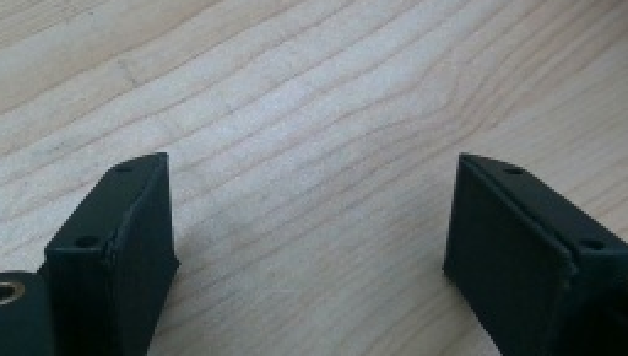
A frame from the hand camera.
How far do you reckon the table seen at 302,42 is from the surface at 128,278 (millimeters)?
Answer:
84mm
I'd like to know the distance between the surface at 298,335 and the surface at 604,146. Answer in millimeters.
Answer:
83mm
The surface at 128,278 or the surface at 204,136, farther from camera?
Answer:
The surface at 204,136
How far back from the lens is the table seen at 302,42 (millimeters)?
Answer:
136mm
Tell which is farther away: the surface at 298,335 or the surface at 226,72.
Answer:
The surface at 226,72
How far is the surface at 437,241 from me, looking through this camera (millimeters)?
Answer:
113mm
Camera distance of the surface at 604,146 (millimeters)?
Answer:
127mm
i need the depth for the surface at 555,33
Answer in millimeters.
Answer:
144mm
